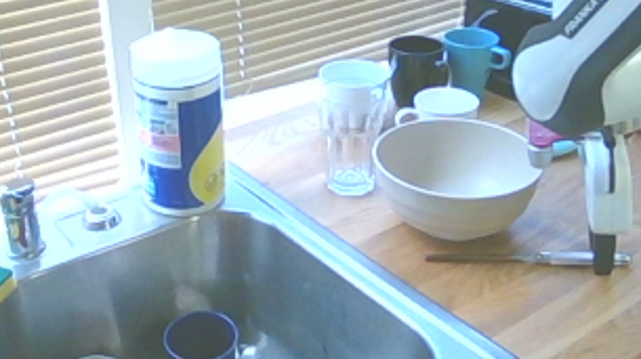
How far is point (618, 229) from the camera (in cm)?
76.9
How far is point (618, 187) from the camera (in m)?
0.757
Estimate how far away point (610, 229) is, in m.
0.771
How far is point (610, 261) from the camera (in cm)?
85.8
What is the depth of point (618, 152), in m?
0.770
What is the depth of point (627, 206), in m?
0.759
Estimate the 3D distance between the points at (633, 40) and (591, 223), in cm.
25.0
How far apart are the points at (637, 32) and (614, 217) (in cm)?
25.2
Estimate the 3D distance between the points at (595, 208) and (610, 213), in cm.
1.3
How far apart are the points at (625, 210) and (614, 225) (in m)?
0.018
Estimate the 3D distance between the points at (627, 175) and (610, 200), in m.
0.028
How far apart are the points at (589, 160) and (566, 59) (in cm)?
16.6
